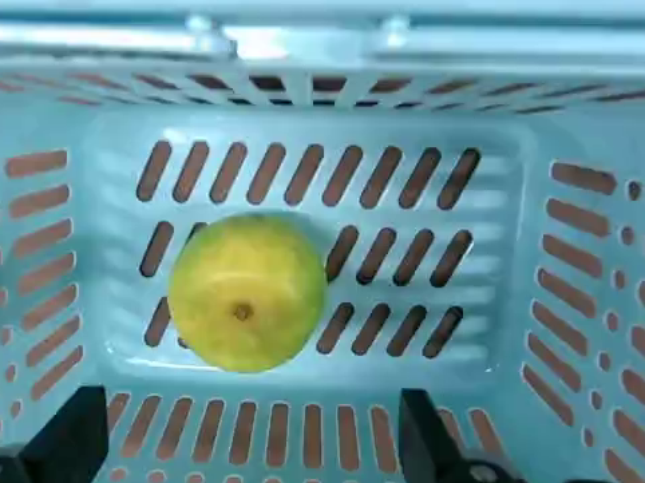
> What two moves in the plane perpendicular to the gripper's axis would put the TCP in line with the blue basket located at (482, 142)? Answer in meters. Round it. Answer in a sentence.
Go 0.12 m right and 0.08 m up.
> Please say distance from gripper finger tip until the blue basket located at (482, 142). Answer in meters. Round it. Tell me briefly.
0.20 m from the fingertips.
